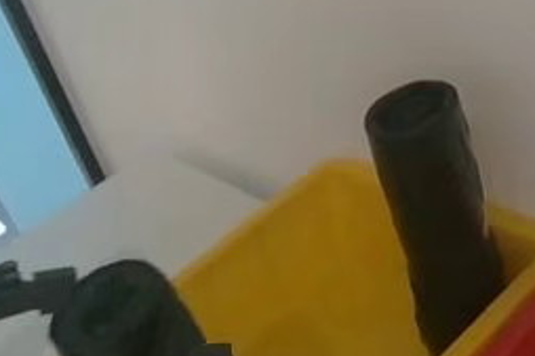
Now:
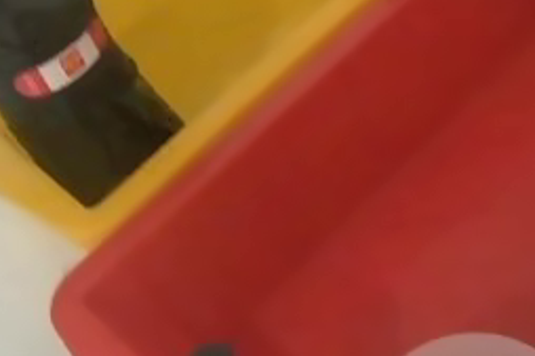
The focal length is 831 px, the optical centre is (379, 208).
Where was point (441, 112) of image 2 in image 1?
out of view
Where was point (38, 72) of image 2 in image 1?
out of view
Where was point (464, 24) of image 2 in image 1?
out of view
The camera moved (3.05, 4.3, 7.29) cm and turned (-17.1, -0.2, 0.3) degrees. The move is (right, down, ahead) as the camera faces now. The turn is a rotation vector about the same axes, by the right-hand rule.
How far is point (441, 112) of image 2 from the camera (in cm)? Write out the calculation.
Match in image 1: out of view, so can't triangulate
Depth ≈ 32.9 cm
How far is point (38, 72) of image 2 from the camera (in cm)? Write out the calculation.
Match in image 1: out of view, so can't triangulate
Depth ≈ 26.2 cm
